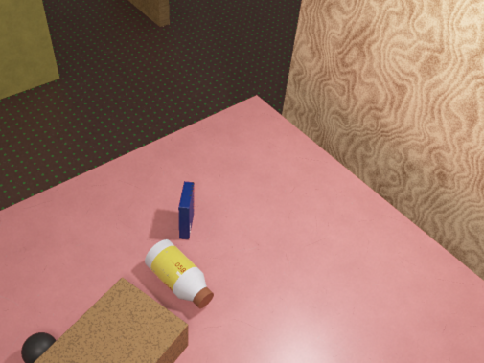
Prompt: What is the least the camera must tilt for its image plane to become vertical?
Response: Roughly 47°.

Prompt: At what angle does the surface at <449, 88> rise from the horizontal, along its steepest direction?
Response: Roughly 90°.

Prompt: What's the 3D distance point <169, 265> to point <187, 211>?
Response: Roughly 0.090 m.

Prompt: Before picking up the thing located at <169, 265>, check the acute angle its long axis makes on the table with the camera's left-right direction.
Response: Roughly 45°.

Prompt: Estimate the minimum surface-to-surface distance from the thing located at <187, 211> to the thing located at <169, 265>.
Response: Roughly 0.030 m.

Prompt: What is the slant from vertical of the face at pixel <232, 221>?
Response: Roughly 90°.

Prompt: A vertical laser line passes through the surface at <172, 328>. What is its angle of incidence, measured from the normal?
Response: Roughly 0°.

